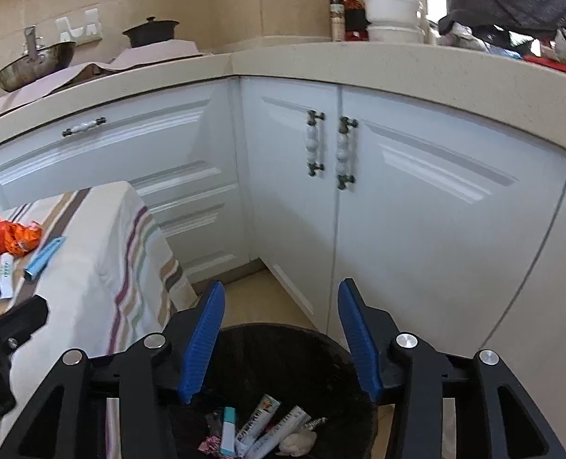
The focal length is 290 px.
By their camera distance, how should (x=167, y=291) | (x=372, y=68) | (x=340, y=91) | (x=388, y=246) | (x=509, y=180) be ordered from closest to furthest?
(x=509, y=180)
(x=372, y=68)
(x=340, y=91)
(x=388, y=246)
(x=167, y=291)

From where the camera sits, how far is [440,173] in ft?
0.993

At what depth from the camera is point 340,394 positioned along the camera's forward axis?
0.340m

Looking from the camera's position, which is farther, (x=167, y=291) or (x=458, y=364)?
(x=167, y=291)

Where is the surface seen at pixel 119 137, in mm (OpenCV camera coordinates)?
(-405, -224, 603)

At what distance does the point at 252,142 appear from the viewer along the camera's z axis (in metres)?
0.748

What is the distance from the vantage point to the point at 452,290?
1.097 feet

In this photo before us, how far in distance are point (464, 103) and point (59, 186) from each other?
32.35 inches

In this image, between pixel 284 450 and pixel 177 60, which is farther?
pixel 177 60

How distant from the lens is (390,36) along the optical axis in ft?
2.094

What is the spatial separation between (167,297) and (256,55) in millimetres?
512

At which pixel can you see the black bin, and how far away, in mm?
(328,450), 302 mm

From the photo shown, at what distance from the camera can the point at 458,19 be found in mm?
504

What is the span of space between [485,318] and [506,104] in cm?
26.1

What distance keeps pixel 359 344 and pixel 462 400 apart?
0.040 meters

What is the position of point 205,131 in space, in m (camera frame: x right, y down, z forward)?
(-0.208, -0.258, 0.718)

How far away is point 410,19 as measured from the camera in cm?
59.7

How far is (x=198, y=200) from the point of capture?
2.653ft
